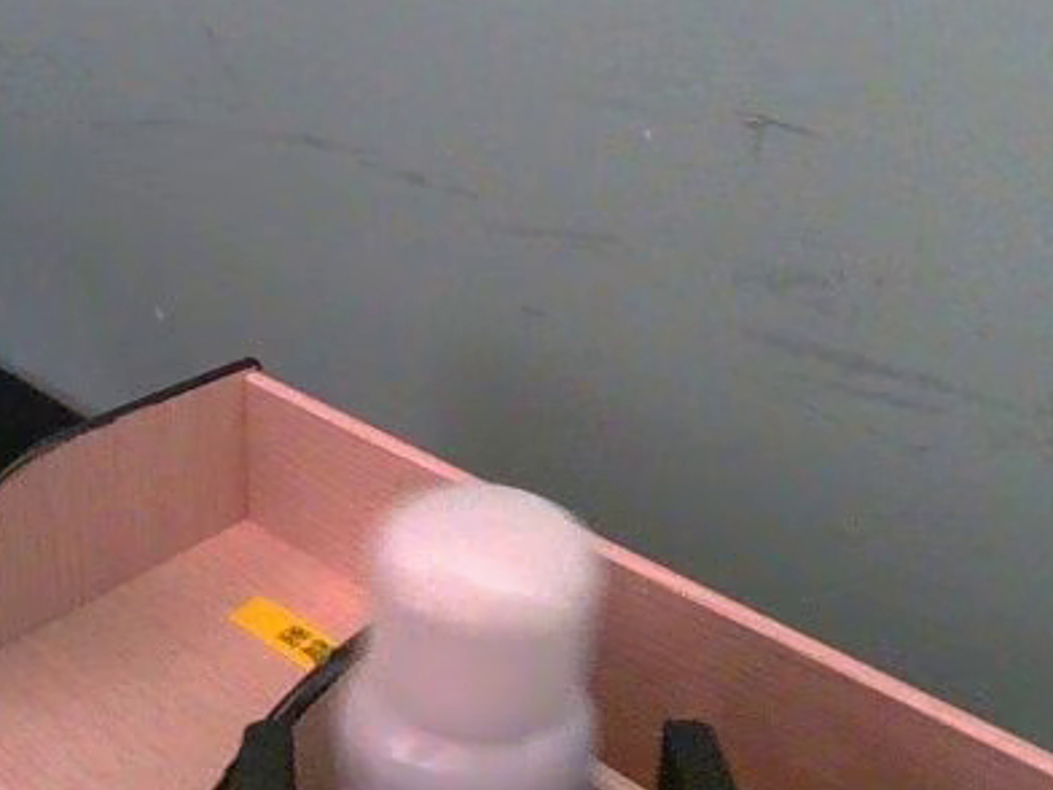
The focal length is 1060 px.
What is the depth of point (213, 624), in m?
0.303
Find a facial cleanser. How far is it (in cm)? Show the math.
Position in the image: (463, 775)
Edges: (332, 734), (596, 738)
Apparent span = sqrt((596 - 332)^2 + (738 - 734)^2) = 264 px
Actual span ≈ 4.4 cm
Distance = focal length * actual span / apparent span = 1060 * 4.4 / 264 = 17.7 cm
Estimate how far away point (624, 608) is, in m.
0.255
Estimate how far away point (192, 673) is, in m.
0.286
